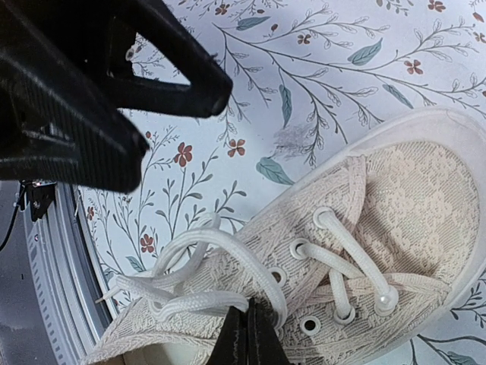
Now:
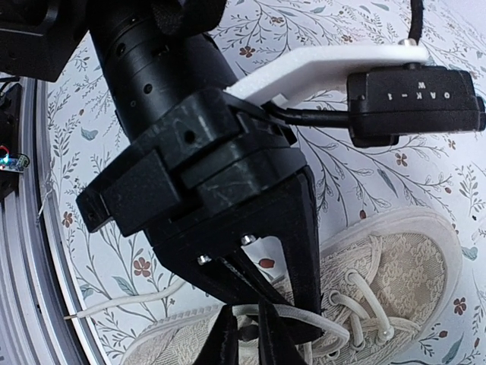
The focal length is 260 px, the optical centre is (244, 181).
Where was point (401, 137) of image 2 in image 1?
[409, 41]
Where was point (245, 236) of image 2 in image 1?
moved
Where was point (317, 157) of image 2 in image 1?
[304, 88]
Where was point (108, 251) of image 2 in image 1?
[120, 234]
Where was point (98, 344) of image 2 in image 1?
hidden
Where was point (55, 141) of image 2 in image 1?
hidden
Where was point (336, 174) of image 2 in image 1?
[329, 102]
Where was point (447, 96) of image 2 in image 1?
moved
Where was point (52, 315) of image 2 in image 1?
[88, 302]
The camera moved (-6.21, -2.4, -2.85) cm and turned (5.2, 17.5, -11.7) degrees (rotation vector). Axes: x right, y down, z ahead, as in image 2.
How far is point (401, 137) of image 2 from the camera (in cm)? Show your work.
Match in image 1: (409, 41)
Lens distortion: too large to triangulate
Depth ≈ 21.3 cm
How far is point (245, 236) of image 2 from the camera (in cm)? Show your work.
Match in image 1: it moved, so can't triangulate
Depth ≈ 8.7 cm
